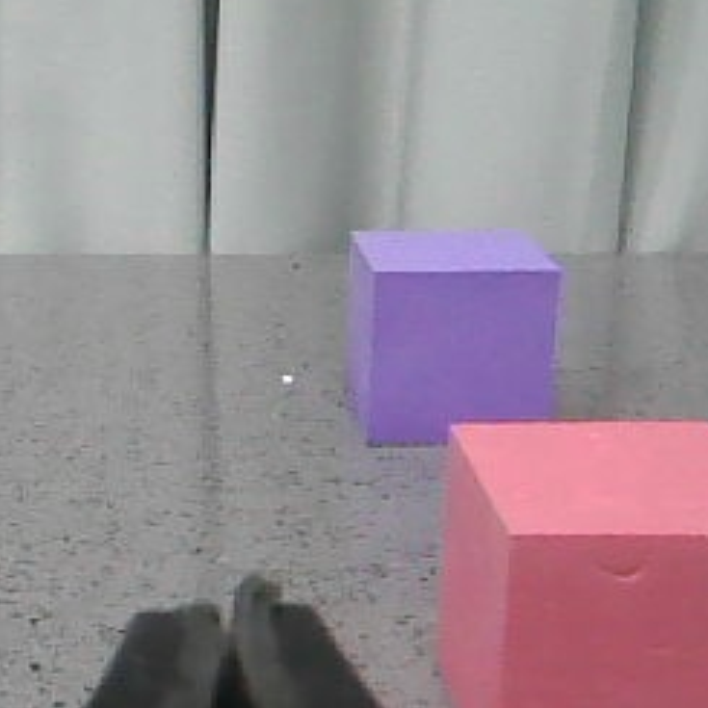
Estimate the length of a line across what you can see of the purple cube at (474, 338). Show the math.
Actual size ≈ 6.9 cm
Endpoints: (348, 338), (556, 338)
Size in the image = 556 − 348 = 208 px
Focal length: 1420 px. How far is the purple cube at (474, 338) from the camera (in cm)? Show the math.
Depth = focal length × actual size ÷ size in the image = 1420 × 6.9 ÷ 208 = 47.1 cm
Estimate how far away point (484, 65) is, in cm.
69.0
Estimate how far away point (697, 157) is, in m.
0.710
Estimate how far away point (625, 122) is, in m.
0.704
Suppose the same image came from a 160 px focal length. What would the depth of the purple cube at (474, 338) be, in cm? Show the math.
Depth = focal length × actual size ÷ size in the image = 160 × 6.9 ÷ 208 = 5.3 cm
